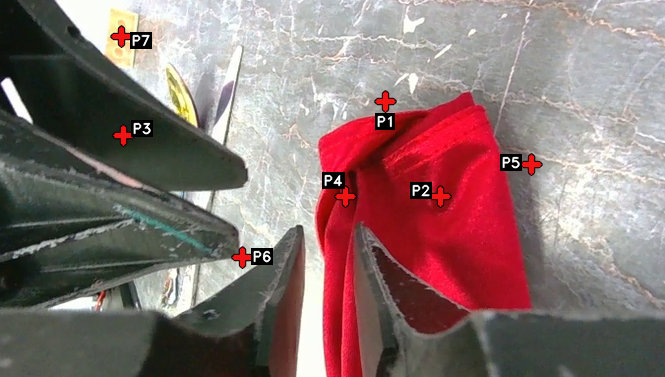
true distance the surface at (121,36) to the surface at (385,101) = 42.3 centimetres
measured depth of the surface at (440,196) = 14.7 centimetres
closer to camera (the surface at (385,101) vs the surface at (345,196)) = The surface at (345,196)
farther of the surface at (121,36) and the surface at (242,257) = The surface at (121,36)
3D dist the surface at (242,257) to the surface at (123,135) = 13.3 centimetres
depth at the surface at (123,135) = 16.4 centimetres
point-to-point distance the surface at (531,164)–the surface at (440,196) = 3.1 centimetres
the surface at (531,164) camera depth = 13.7 centimetres
